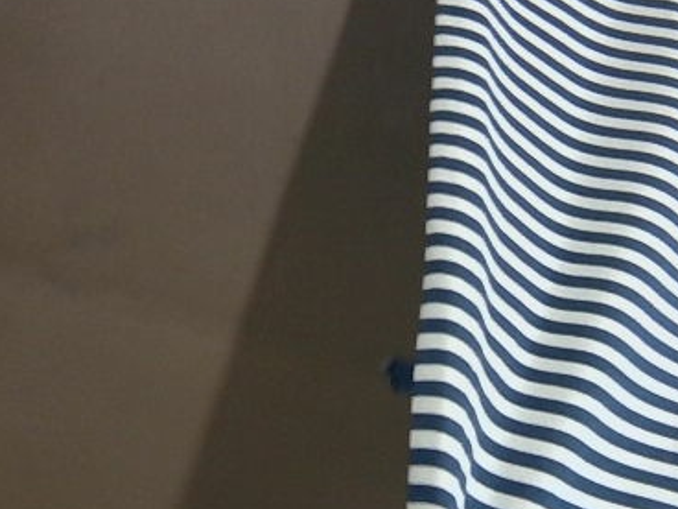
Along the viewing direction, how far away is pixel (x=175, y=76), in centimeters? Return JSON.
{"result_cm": 26.2}

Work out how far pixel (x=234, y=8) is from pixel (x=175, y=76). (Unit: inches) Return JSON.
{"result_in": 1.1}

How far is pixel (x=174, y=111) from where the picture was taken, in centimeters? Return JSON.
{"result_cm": 26.1}

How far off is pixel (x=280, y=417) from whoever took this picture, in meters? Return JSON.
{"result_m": 0.254}

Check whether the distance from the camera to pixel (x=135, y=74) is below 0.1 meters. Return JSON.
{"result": false}

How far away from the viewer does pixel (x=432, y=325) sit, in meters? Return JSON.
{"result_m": 0.188}

